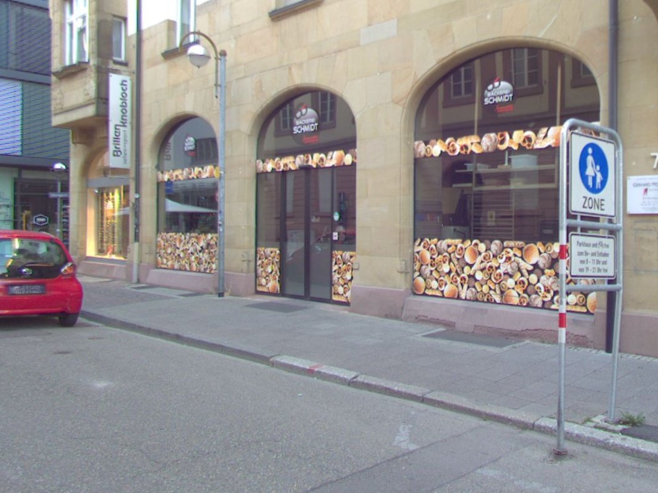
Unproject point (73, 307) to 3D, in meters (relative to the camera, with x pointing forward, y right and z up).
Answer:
(10.39, -3.85, -0.90)

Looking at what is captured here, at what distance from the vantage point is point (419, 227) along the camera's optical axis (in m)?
9.14

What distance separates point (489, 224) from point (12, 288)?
51.7 feet

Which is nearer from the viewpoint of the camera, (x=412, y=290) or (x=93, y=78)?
(x=412, y=290)

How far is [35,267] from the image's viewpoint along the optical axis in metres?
10.4

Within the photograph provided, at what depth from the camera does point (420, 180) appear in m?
9.17

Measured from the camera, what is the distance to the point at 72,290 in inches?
409

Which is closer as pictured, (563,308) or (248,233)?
(563,308)

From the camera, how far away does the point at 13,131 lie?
29.0 meters

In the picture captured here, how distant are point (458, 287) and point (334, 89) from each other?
3.80 m

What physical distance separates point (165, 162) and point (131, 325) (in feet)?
20.5

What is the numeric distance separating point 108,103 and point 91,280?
4.72m

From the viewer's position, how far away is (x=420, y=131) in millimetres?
9204

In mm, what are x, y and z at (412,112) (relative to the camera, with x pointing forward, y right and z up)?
(8958, 1217, 1898)

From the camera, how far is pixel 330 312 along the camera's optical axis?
10044 millimetres

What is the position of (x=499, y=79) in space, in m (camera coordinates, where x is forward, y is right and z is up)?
(9.65, 2.73, 2.60)

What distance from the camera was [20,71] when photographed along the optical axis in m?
34.4

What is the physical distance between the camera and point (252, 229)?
12.2m

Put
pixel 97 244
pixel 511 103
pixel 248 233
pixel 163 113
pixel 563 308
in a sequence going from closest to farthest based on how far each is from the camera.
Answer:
pixel 563 308
pixel 511 103
pixel 248 233
pixel 163 113
pixel 97 244

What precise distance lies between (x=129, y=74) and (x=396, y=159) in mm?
9287

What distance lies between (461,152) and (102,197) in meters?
13.2

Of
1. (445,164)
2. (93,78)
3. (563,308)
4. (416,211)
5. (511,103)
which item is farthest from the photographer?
(93,78)

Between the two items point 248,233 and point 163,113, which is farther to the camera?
point 163,113
